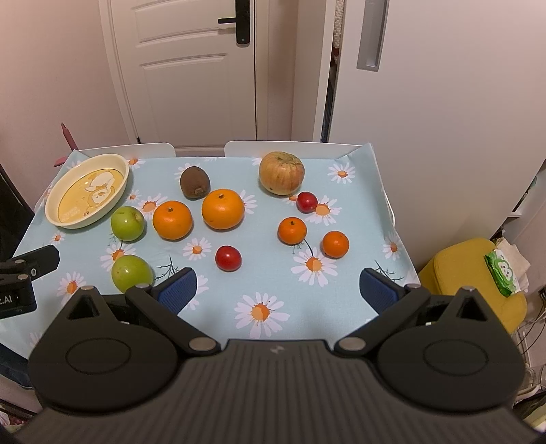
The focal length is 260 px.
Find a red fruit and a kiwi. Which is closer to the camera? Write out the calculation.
Red fruit: at (228, 259), depth ≈ 30.5 cm
Kiwi: at (194, 179), depth ≈ 39.3 cm
Depths: 30.5 < 39.3
Closer to the camera: red fruit
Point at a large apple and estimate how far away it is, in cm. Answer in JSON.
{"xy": [128, 222], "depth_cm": 31.6}
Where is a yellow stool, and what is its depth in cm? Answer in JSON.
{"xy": [457, 265], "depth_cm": 67.6}
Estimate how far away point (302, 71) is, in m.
0.726
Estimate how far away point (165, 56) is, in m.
1.041
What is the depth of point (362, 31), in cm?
35.8
